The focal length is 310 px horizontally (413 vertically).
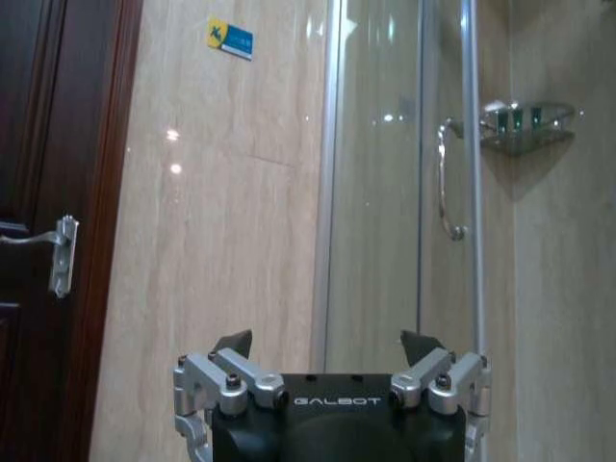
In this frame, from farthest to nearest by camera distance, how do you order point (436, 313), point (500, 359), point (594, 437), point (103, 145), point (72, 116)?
point (500, 359)
point (594, 437)
point (72, 116)
point (103, 145)
point (436, 313)

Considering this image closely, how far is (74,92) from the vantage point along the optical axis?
0.79 metres

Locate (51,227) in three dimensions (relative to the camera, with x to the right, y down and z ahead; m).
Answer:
(-0.632, -0.011, 0.753)

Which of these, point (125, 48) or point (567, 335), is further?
point (567, 335)

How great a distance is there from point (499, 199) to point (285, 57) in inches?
36.46

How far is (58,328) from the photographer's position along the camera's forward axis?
2.428 ft

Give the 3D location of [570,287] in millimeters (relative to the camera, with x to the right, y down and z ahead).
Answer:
(875, 136, 1049)

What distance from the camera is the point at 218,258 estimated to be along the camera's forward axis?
80.0 cm

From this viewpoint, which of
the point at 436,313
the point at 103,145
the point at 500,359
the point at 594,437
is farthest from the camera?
the point at 500,359

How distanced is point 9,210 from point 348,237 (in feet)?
2.69

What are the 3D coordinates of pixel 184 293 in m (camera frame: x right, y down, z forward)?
(-0.311, 0.108, 0.763)

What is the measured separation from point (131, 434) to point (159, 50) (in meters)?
0.70

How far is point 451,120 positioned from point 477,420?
46.7 centimetres

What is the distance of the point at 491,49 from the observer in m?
1.30

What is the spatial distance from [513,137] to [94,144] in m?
1.36

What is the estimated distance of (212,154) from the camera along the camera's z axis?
81.7 cm

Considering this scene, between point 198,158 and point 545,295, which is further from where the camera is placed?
point 545,295

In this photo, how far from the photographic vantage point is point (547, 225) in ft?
3.73

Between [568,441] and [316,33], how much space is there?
4.163ft

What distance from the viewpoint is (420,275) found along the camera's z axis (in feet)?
1.80

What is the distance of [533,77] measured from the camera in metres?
1.25

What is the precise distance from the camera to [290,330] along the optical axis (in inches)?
33.62
